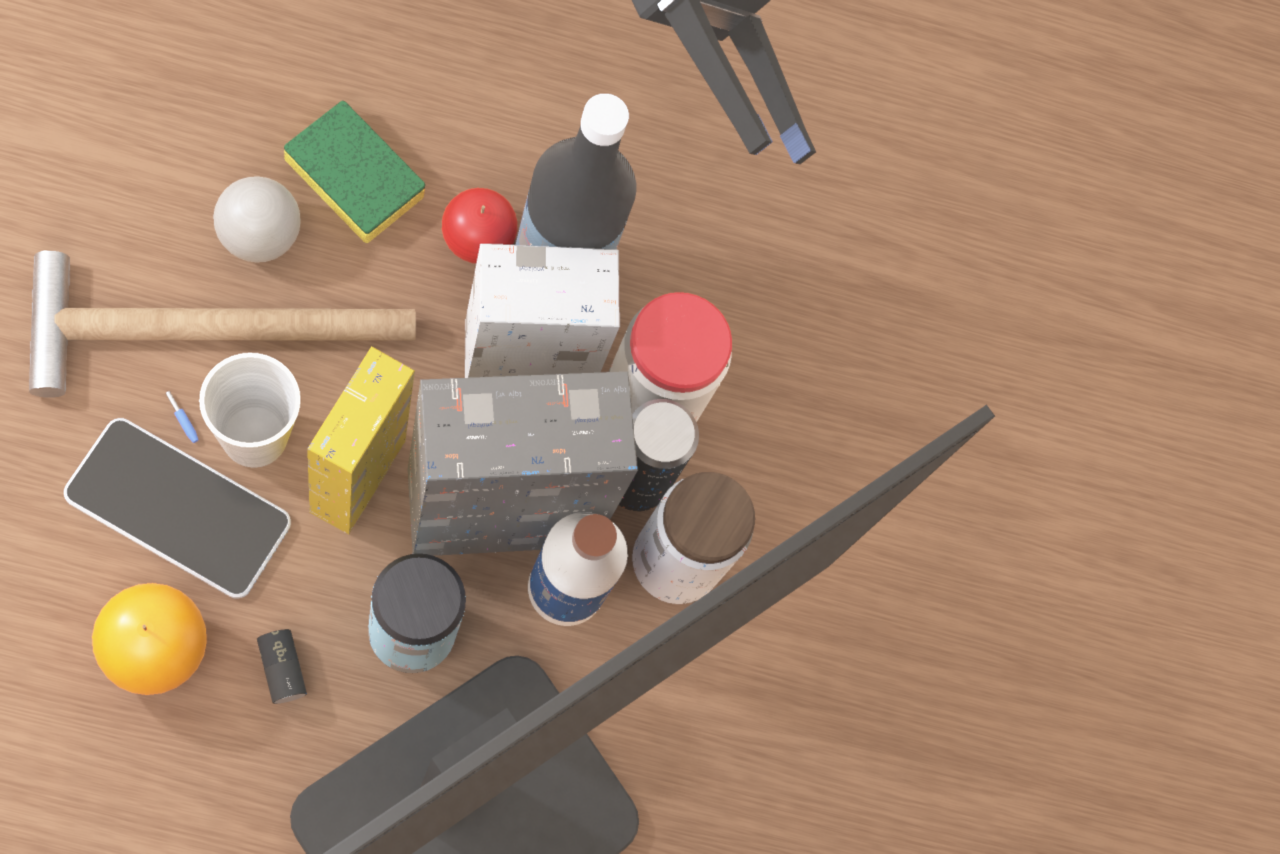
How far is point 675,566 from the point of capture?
4.609ft

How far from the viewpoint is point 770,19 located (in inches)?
65.87

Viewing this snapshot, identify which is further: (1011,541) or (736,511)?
(1011,541)

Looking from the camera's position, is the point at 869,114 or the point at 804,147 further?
the point at 869,114

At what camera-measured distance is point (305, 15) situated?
1.61 metres

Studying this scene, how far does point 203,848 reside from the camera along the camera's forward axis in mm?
1402

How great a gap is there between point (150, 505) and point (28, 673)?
151 millimetres

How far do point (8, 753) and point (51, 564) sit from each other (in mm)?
142

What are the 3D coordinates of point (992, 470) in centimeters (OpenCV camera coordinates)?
(28.8, 3.6, 158.3)

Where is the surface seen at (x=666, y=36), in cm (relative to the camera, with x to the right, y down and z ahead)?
(2.3, -33.4, 165.3)

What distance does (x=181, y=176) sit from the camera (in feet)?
5.08

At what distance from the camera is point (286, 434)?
1.42 metres

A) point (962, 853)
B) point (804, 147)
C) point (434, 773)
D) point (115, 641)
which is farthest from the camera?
point (962, 853)

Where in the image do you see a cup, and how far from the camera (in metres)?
(250, 407), 1.498 metres

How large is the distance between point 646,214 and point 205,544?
1.473 feet

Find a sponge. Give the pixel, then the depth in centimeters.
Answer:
(354, 171), 154.6 centimeters

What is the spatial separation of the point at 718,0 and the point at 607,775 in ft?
1.89

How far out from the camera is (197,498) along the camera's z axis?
4.813 ft

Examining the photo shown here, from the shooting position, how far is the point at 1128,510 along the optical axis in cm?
159.1
